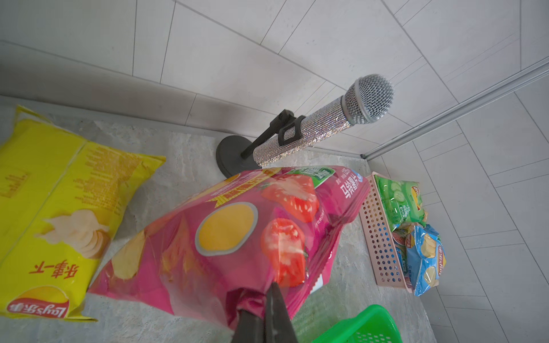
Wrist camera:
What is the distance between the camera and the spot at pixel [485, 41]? ~39.7 centimetres
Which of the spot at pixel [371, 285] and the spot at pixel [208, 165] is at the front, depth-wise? The spot at pixel [208, 165]
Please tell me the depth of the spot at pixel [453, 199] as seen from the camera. ~66.3 centimetres
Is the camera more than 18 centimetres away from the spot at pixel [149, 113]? Yes
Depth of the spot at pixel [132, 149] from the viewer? ~31.2 centimetres
